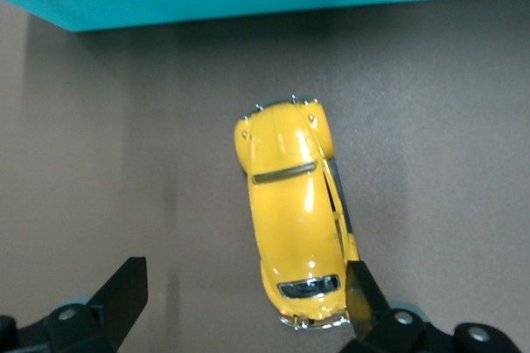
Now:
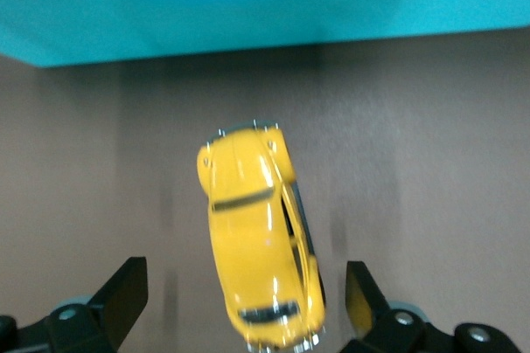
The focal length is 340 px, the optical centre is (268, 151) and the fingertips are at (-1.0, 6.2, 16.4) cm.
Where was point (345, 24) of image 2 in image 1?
out of view
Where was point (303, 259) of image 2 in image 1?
[344, 235]
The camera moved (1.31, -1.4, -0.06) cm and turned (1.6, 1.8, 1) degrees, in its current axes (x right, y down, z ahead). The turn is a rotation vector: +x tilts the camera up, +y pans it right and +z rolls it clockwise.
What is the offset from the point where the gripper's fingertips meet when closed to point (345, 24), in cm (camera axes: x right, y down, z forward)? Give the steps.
Match in image 1: out of view, so can't triangulate
Depth ≈ 16.4 cm
Right of the camera = (x - centre x) × depth / focal length = (345 - 268) × 16.4 / 340 = 3.7 cm
Down from the camera = (y - centre y) × depth / focal length = (24 - 151) × 16.4 / 340 = -6.1 cm
Offset = (right, down, depth) - fingertips = (3.7, -6.1, 16.4) - (-1.0, 6.2, 16.4) = (4.7, -12.3, 0.0) cm
Would the fingertips close on that exact spot? no
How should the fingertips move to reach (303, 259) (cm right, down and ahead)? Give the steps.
Match in image 1: (344, 235)
Lens distortion: small
Corrected for the turn = (344, 235) rotated by (-1.6, -1.8, -1) degrees = (335, 243)
Parallax in x = 335 - 303 = 32 px
Pixels from centre = 335 - 268 = 67 px
Depth = (focal length × move right - pixels from centre × move ahead) / parallax = (340 × 1.31 - 67 × (-0.06)) / 32 = (445.4 - (-4.02)) / 32 = 449.42 / 32 = 14.0 cm
Right of the camera = (x - centre x) × depth / focal length = (303 - 268) × 14.0 / 340 = 1.4 cm
Down from the camera = (y - centre y) × depth / focal length = (259 - 151) × 14.0 / 340 = 4.4 cm
Offset = (right, down, depth) - fingertips = (1.4, 4.4, 14.0) - (-1.0, 6.2, 16.4) = (2.4, -1.8, -2.4) cm
Would the fingertips close on that exact spot? no
